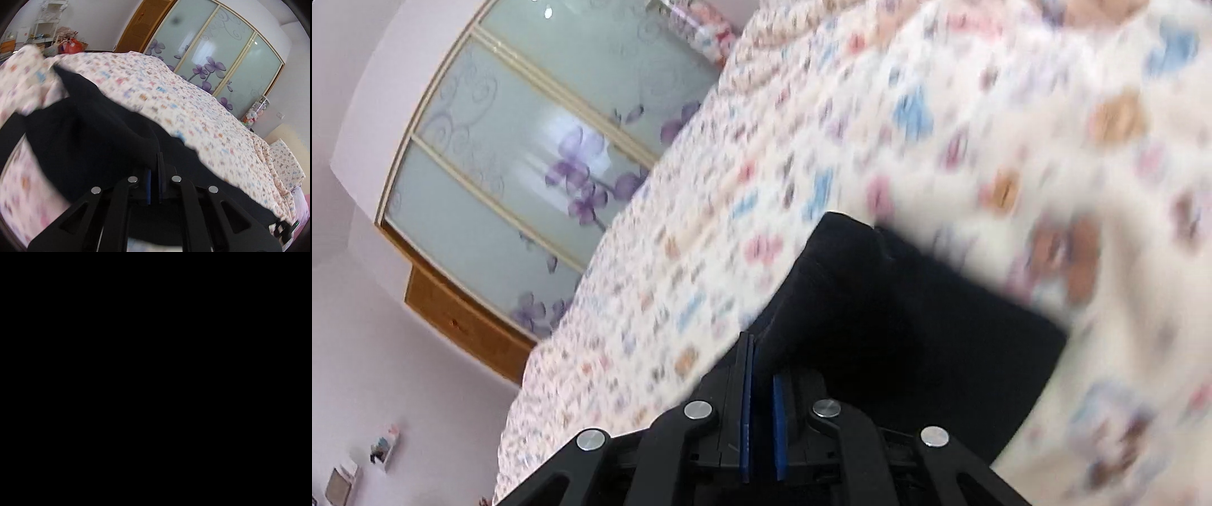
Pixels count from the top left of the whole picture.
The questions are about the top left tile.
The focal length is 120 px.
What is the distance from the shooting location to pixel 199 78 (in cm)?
192.9

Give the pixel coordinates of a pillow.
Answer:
(287, 160)

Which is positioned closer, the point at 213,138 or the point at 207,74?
the point at 213,138

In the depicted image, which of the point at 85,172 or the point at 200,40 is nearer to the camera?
the point at 85,172

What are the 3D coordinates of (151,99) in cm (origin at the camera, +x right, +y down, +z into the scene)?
(-1.2, -10.2, 45.3)

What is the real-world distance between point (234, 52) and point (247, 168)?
6.777 ft

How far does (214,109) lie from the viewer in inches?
37.54

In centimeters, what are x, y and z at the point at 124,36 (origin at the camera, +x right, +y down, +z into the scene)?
(-76.6, -227.2, 231.0)

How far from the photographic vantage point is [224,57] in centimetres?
158.4

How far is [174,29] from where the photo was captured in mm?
1611

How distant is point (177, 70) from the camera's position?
1985 millimetres

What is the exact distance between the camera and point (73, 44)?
103.8 cm

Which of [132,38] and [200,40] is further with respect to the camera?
[132,38]

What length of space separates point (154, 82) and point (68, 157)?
56.1 centimetres

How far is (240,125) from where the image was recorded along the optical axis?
3.305 feet

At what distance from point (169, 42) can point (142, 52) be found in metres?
0.575

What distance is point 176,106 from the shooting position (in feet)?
1.701

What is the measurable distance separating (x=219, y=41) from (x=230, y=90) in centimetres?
91.8
